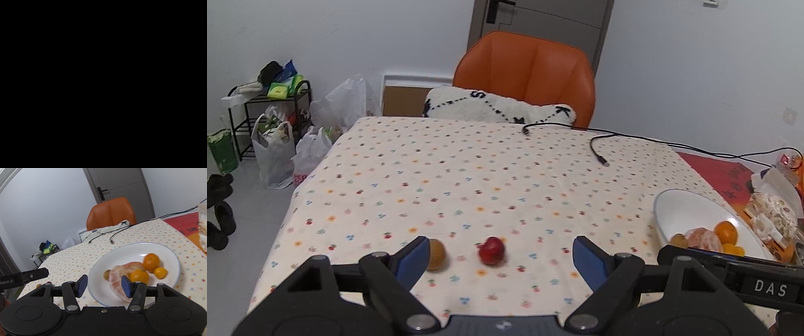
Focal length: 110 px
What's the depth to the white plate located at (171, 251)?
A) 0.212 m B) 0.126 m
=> A) 0.212 m
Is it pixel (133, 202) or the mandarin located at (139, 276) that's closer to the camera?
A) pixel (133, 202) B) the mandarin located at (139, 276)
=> B) the mandarin located at (139, 276)
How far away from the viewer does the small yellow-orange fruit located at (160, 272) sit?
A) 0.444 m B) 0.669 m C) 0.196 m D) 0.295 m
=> C) 0.196 m
